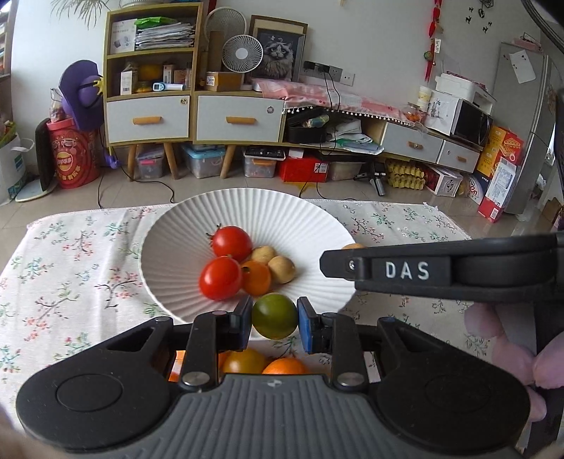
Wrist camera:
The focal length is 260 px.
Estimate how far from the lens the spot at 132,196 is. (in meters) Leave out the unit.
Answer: 0.986
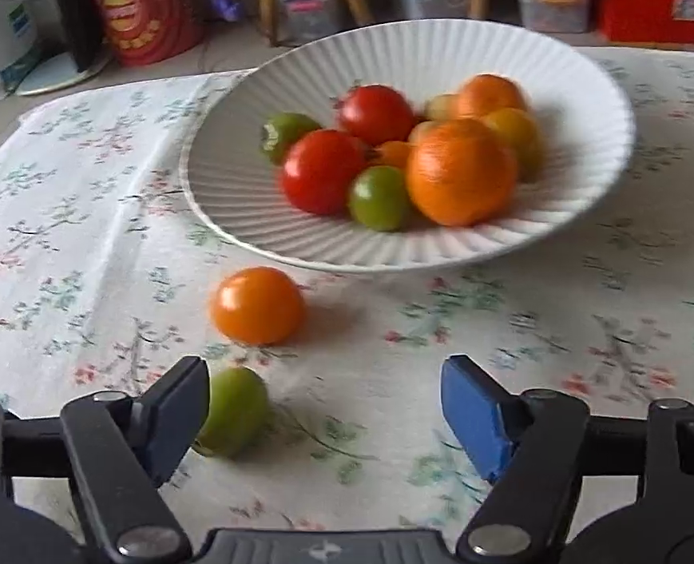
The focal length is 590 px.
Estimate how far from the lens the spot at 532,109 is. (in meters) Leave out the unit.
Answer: 0.286
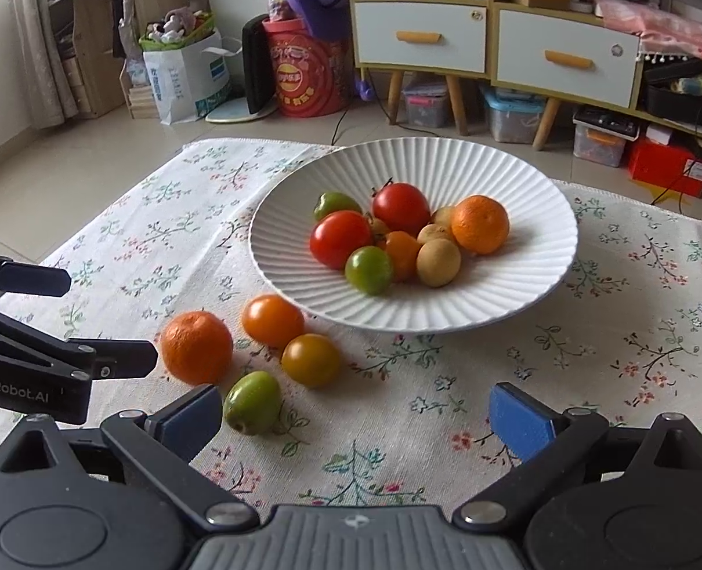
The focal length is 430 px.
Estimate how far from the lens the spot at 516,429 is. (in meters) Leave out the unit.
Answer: 0.107
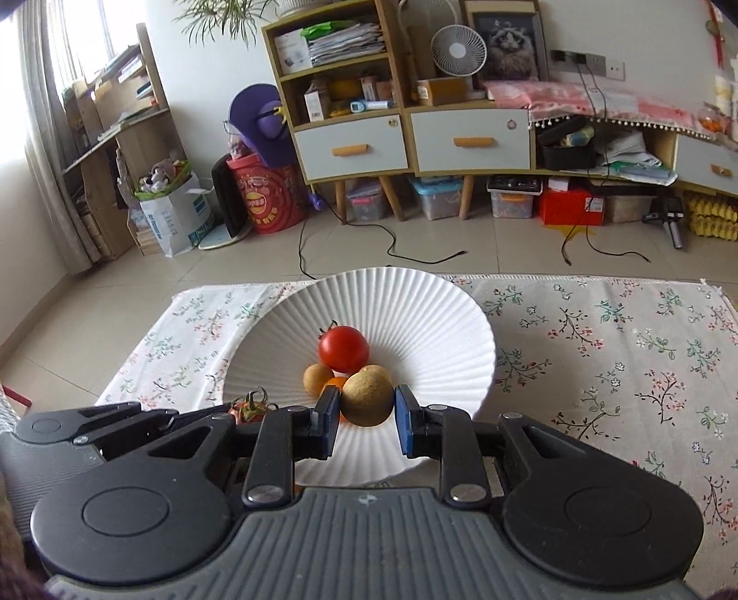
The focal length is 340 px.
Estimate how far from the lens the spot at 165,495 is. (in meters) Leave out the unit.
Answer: 0.049
